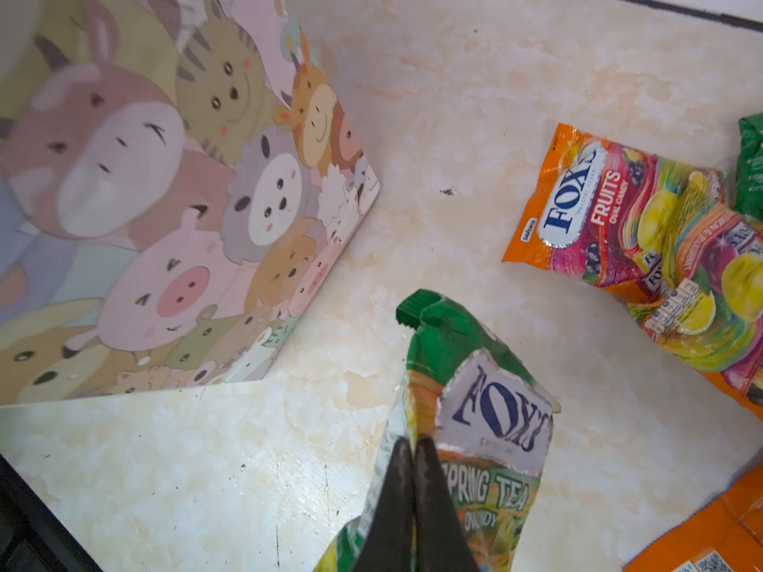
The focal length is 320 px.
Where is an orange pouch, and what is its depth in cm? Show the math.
Location: (599, 209)
Endpoints: (594, 285), (638, 150)
Size in pixels = √((638 − 594)² + (285 − 150)²) = 142 px
Real size ≈ 11.5 cm
Depth = focal length × real size ÷ size in pixels = 320 × 11.5 ÷ 142 = 25.9 cm
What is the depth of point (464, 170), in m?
0.33
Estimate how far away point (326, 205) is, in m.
0.24
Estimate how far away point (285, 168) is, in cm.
18.4
